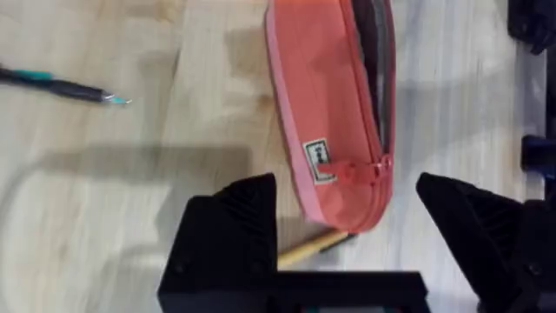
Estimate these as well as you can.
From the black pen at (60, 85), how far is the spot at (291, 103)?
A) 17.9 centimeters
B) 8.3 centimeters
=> A
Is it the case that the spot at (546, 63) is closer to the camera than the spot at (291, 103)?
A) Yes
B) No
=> B
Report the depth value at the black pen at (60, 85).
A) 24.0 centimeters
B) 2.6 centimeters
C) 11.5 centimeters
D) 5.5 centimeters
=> A
